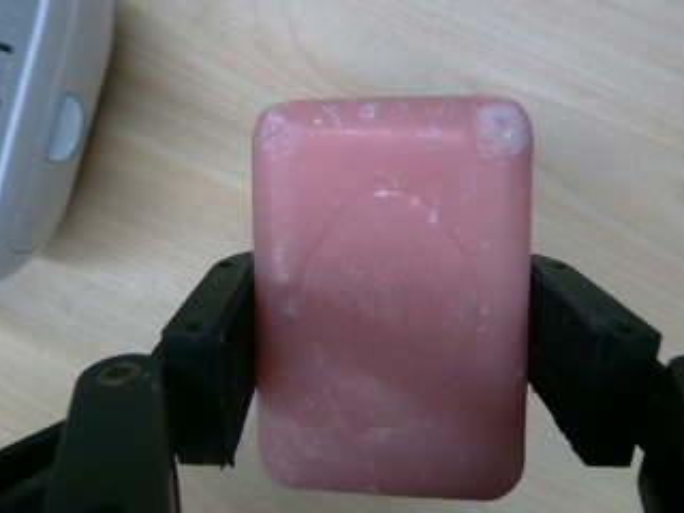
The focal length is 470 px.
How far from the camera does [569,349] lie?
75 mm

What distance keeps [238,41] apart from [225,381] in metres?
0.145

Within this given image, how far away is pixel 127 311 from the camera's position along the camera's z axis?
7.39 inches

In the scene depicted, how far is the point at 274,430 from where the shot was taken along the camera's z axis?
8.6cm

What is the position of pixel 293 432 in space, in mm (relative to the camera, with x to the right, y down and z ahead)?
(-9, 32, 85)

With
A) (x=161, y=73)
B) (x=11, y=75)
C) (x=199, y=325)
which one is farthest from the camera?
(x=161, y=73)

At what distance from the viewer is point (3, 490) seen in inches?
2.47

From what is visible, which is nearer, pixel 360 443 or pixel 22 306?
pixel 360 443

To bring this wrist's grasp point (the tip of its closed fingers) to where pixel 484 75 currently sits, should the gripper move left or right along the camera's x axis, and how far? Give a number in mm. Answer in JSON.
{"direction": "right", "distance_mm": 42}

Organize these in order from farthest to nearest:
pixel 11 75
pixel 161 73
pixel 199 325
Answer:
pixel 161 73 > pixel 11 75 > pixel 199 325

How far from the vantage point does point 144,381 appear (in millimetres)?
67

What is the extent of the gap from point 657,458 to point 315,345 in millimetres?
54

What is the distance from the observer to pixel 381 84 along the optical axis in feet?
0.563

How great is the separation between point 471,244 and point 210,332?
0.044 metres

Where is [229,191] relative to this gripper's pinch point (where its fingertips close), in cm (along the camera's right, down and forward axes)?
(-5.3, -3.2, 6.7)

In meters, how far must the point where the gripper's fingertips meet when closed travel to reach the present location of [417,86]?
0.092

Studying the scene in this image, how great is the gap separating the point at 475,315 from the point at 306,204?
3.5 centimetres

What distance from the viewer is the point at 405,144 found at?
0.076m

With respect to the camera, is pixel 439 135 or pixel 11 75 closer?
pixel 439 135

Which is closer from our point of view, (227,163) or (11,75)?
(11,75)

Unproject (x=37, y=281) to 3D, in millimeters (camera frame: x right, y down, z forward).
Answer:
(-124, 10, 190)

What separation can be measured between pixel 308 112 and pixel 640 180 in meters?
0.144

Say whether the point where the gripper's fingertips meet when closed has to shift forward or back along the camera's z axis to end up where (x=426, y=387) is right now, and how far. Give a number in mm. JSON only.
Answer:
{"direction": "back", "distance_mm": 31}

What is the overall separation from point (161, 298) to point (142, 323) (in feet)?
0.045

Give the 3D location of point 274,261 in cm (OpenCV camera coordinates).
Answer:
(-1.2, 0.1, 8.2)

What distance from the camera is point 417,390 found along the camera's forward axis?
81 millimetres

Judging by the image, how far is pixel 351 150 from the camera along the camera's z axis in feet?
0.255
